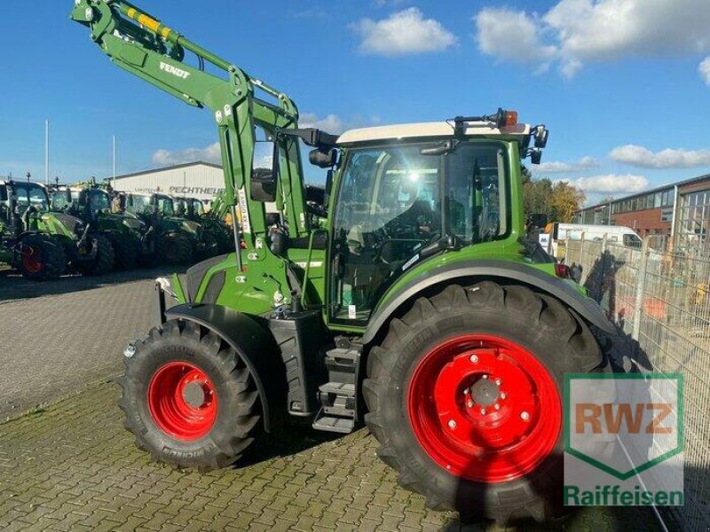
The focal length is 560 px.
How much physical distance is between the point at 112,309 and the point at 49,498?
7.43 m

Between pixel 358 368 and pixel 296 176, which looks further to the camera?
pixel 296 176

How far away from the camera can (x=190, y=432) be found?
4105 millimetres

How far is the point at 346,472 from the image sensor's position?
13.0ft

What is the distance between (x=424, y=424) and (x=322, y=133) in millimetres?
2221

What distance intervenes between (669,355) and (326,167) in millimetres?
2842

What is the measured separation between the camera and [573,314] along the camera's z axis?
10.9 ft

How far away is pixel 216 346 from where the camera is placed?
388cm

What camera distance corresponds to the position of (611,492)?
347cm

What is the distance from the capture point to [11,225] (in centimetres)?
1486

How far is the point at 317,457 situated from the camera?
4.19m

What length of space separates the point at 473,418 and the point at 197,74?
365 cm

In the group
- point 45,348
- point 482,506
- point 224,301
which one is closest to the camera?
point 482,506

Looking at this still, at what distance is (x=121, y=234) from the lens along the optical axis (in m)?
17.6

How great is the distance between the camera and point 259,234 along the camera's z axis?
4613 millimetres

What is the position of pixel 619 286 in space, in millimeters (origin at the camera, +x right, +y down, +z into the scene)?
(2905, 229, 6090)

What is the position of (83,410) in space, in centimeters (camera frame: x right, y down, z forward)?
(-251, 133, 514)

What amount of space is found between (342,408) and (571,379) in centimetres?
156

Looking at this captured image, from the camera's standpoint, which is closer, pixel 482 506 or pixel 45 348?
pixel 482 506

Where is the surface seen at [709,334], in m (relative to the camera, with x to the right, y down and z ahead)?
(2.09, 0.41, 3.27)

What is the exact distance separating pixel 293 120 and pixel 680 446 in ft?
14.1

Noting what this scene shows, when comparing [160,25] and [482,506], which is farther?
[160,25]

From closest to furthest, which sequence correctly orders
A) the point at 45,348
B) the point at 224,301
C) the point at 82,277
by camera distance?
1. the point at 224,301
2. the point at 45,348
3. the point at 82,277
